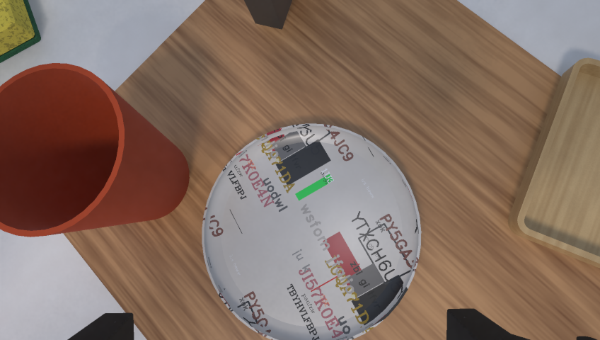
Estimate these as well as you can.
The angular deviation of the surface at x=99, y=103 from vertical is 7°.
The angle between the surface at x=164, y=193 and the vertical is 7°.
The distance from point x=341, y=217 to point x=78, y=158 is 18 cm.
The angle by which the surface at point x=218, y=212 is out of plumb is 65°.
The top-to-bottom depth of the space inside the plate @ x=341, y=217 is 1 cm.
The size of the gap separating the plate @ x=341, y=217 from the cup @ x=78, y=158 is 2 cm.
